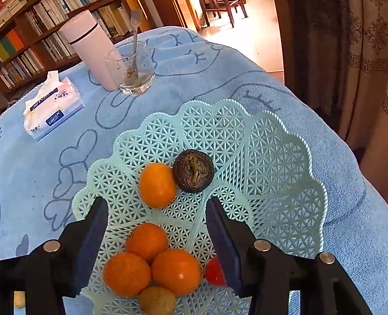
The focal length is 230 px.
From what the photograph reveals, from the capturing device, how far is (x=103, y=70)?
0.367 m

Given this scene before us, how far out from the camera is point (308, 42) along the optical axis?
836mm

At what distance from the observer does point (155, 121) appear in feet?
0.762

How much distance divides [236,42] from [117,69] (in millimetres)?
2053

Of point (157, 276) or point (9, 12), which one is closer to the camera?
point (157, 276)

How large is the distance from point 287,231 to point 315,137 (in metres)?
0.097

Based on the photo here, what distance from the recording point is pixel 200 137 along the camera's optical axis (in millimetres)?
232

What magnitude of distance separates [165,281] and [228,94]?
0.752ft

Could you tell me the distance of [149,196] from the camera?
0.210 m

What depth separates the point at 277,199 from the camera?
0.597ft

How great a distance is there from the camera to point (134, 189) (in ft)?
0.767

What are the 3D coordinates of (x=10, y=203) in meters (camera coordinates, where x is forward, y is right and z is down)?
(0.290, -0.304, 0.086)

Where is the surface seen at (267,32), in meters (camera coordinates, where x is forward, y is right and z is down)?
(2.044, 0.818, -1.267)

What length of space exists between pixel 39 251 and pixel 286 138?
176 mm

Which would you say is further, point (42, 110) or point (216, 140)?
point (42, 110)

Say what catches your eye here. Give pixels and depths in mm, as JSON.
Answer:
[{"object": "green basket", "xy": [287, 168], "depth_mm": 175}, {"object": "red tomato", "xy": [212, 272], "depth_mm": 157}, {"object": "round dark fruit", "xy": [192, 170], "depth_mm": 210}, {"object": "small tan fruit", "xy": [156, 302], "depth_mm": 139}]

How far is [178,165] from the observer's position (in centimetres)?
21.5

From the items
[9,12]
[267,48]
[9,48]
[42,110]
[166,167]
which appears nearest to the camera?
[166,167]
